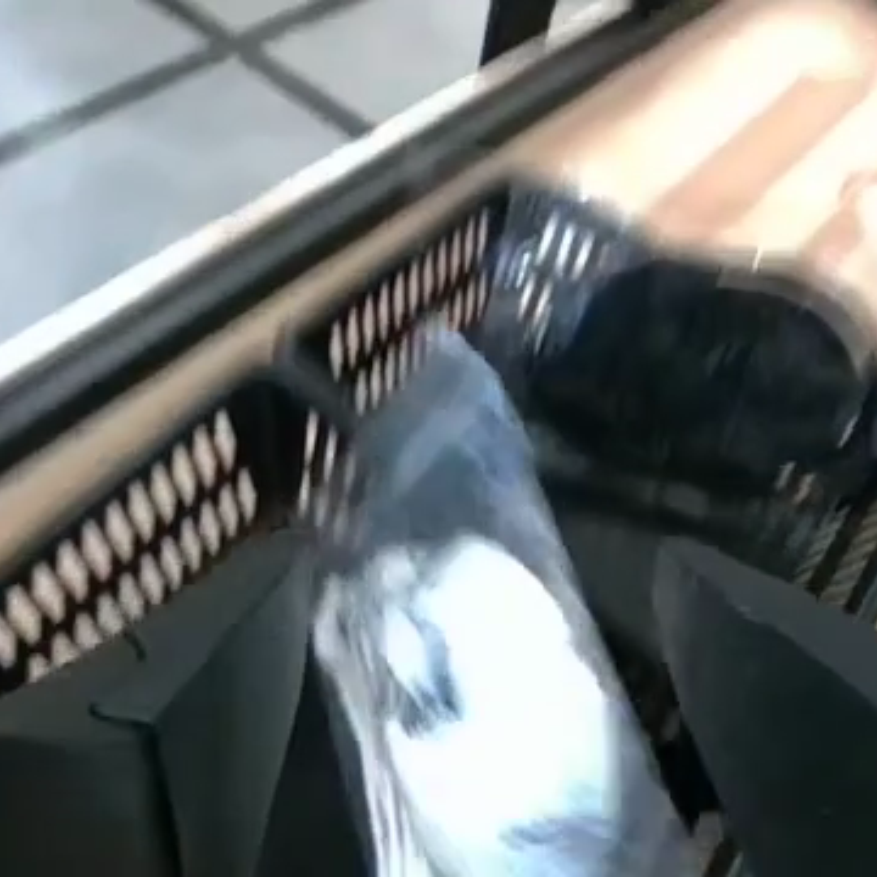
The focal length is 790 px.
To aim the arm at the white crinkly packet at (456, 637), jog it 0.1 centimetres to the left and 4.2 centimetres down.
